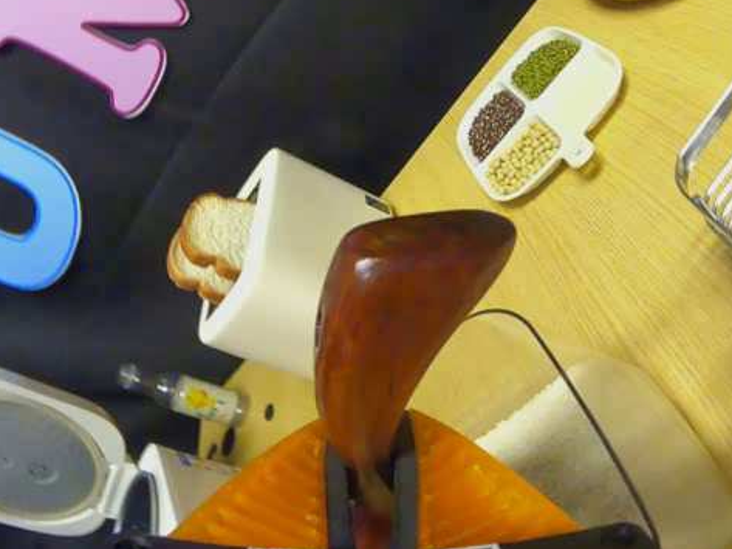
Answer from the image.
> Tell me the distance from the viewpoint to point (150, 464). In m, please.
Close to 0.412 m.
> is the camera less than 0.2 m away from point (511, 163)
No
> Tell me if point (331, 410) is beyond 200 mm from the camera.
No
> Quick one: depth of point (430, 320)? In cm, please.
I'd estimate 9.2 cm.
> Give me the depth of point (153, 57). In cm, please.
Its depth is about 54.3 cm.
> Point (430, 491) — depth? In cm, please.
It's about 10.3 cm away.
